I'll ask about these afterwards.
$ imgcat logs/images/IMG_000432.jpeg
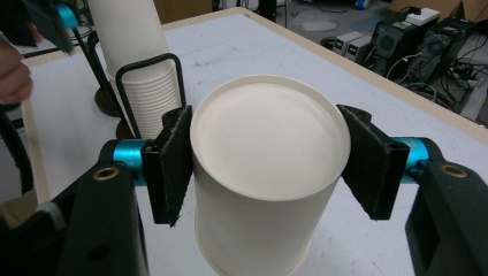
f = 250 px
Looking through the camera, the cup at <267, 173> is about 3.4 inches away.
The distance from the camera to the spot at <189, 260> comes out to 9.4 inches.
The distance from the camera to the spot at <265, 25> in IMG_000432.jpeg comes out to 25.9 inches.
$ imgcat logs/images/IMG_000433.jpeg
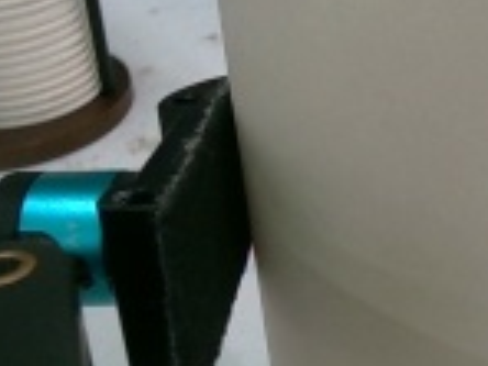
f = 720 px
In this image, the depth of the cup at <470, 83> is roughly 2.8 inches.
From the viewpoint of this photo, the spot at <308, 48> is 3.1 inches away.
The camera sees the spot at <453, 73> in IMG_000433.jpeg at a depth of 2.8 inches.
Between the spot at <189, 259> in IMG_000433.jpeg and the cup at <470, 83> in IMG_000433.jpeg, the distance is 1.5 inches.
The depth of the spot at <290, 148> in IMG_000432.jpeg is 3.6 inches.
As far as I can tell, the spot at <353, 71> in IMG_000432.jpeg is 19.0 inches from the camera.
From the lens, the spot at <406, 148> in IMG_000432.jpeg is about 2.8 inches away.
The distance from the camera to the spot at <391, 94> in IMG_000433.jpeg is 2.9 inches.
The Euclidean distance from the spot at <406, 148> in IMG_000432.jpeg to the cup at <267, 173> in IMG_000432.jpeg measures 1.7 inches.
